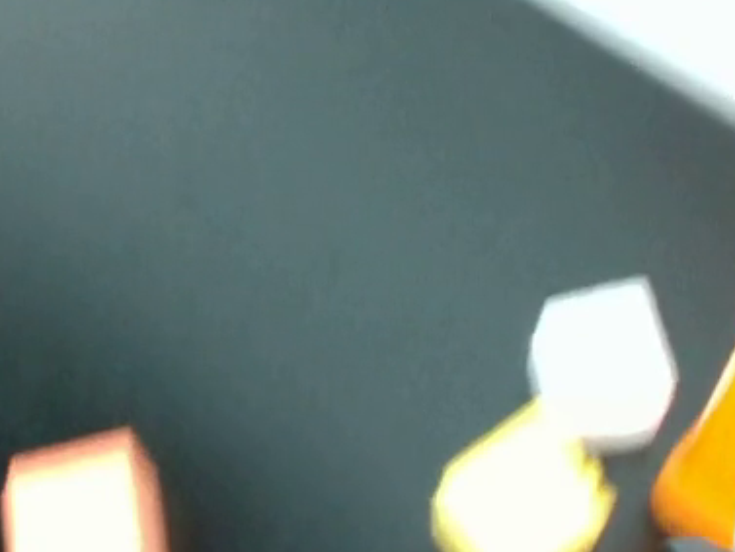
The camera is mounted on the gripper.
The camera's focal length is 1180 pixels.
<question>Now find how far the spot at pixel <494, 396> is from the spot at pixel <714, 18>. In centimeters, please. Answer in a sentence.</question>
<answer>The real-world distance between the spot at pixel <714, 18> and the spot at pixel <494, 396> is approximately 16.8 cm.</answer>
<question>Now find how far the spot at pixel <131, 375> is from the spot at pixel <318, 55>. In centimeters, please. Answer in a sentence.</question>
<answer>The real-world distance between the spot at pixel <318, 55> and the spot at pixel <131, 375> is approximately 14.5 cm.</answer>
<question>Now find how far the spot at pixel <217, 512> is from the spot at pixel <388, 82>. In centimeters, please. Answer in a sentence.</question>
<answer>The real-world distance between the spot at pixel <388, 82> and the spot at pixel <217, 512> is approximately 17.4 cm.</answer>
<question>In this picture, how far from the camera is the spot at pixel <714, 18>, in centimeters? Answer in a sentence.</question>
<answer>The spot at pixel <714, 18> appears at a camera distance of 44.2 cm.</answer>
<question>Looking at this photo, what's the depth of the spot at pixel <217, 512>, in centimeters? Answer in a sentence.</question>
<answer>Looking through the camera, the spot at pixel <217, 512> is about 37.5 cm away.</answer>
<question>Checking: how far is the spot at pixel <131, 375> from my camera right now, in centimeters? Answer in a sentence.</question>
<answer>The distance between the lens and the spot at pixel <131, 375> is 39.8 cm.</answer>
